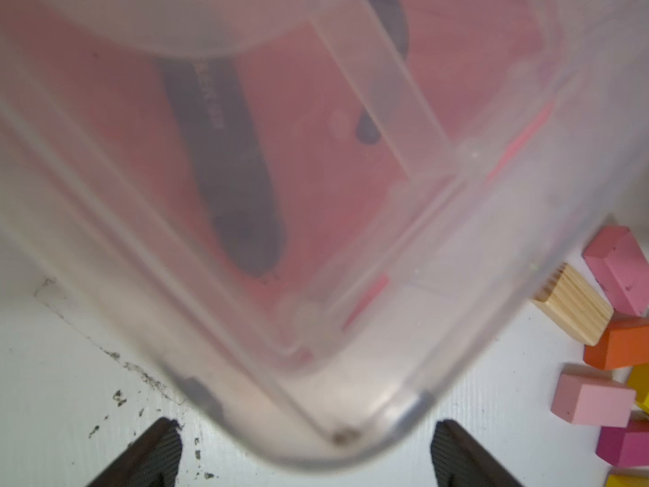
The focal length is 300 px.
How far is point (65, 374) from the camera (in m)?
0.142
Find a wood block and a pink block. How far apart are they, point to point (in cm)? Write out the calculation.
Wood block: pixel (567, 298), depth ≈ 20.1 cm
Pink block: pixel (615, 258), depth ≈ 20.8 cm
Offset in the image plane ≈ 4.6 cm
Depth offset = 20.8 − 20.1 = 0.7 cm
Distance = √(offset in the image plane² + depth offset²) = √(4.6² + 0.7²) = 4.7 cm
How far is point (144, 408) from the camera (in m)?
0.153
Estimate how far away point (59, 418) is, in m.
0.143
